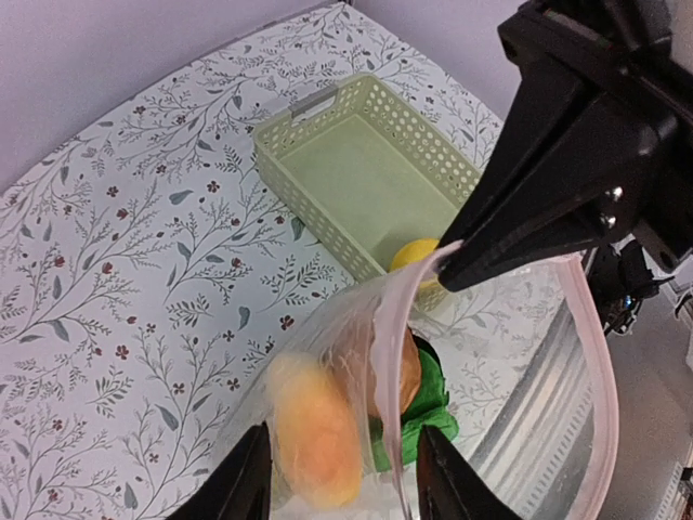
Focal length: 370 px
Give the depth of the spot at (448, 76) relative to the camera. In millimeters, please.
643 mm
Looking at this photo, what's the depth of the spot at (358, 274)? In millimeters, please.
429 mm
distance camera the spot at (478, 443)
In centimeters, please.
40.4 cm
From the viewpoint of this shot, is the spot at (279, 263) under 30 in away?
yes
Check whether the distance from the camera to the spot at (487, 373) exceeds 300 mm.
yes
